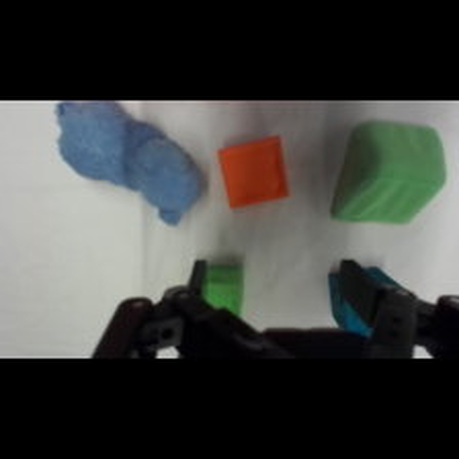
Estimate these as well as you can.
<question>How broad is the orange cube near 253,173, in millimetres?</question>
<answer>About 53 millimetres across.</answer>
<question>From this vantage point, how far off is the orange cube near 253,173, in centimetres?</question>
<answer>That's 22.5 centimetres.</answer>
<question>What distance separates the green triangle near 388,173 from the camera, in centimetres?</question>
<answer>It's about 21.6 centimetres away.</answer>
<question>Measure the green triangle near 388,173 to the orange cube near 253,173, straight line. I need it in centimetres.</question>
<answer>~11.7 centimetres</answer>
